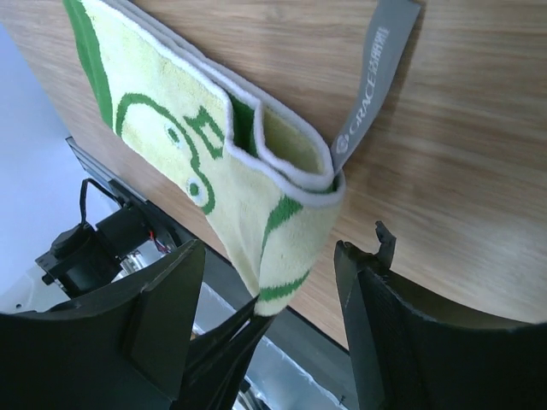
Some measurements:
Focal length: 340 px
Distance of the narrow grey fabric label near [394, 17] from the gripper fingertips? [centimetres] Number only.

9.7

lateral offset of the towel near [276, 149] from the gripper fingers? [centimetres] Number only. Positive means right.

0.3

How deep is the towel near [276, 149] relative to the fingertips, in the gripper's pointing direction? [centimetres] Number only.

3.4

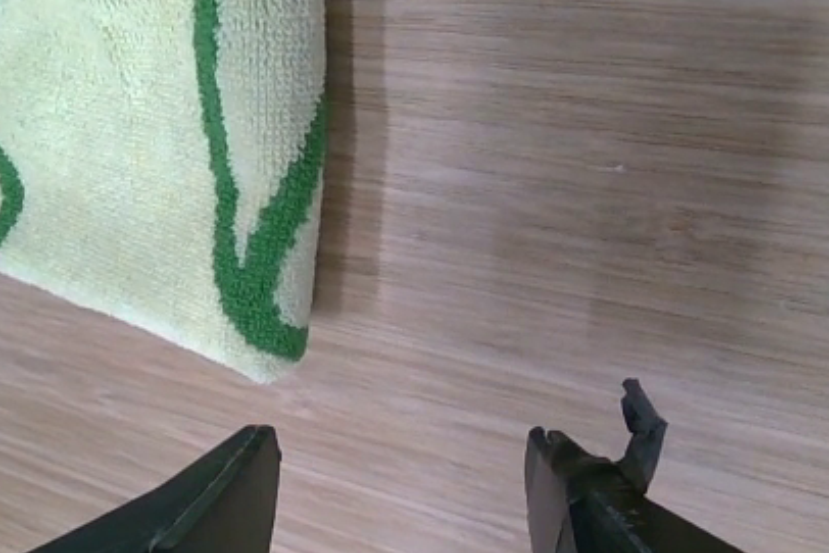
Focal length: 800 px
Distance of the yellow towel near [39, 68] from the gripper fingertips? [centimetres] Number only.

12.6

